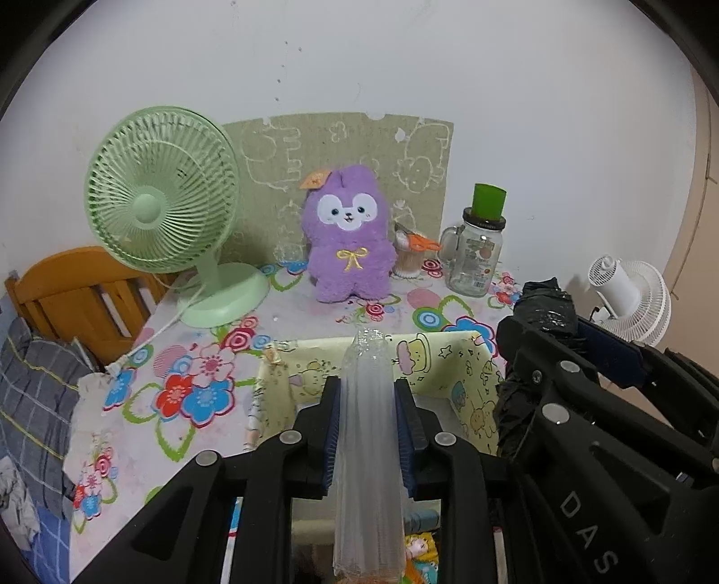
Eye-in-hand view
Q1. How far into the scene is the green fan seen at (166,202), counting from the camera? Round it. Spell it out.
A1. twenty-two centimetres

Q2. the depth at the yellow cartoon-print box seen at (454,359)? Round it. Spell it out.
A2. twenty-six centimetres

Q3. Which is nearest the camera out of the point at (394,523) and the purple plush toy seen at (347,233)?
A3. the point at (394,523)

Q4. Compare the depth of the point at (402,325) and the point at (248,250); which is closer to the camera?
A4. the point at (402,325)

Q5. Work out how far the worktop seen at (314,315) is from the point at (394,523). Round it. Spell it out.
A5. thirty-six centimetres

Q6. Looking from the camera, how much further away is the point at (220,119) than the point at (434,426)? Round it. Spell it out.
A6. twenty-six centimetres

Q7. Is it the point at (416,488) or the point at (198,327) that's closer to the camera?
A7. the point at (416,488)

Q8. Tell me the distance between the camera and the worktop seen at (314,315). Round it. Spell it out.
A8. forty-one centimetres

